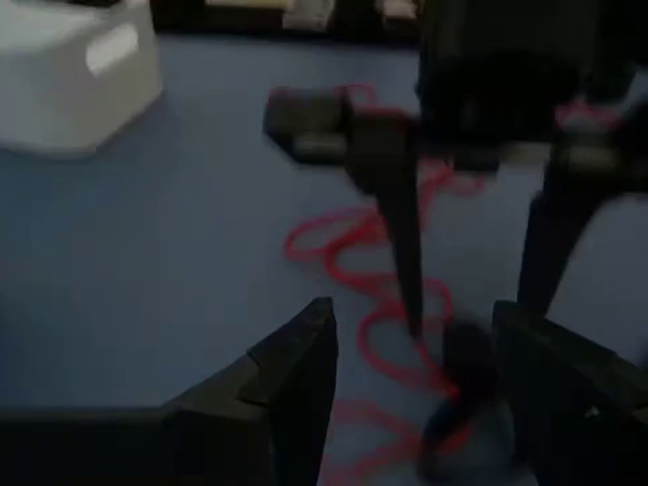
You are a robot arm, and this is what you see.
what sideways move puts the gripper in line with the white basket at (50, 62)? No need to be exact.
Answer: 9 inches left
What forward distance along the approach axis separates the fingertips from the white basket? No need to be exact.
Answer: 8 inches
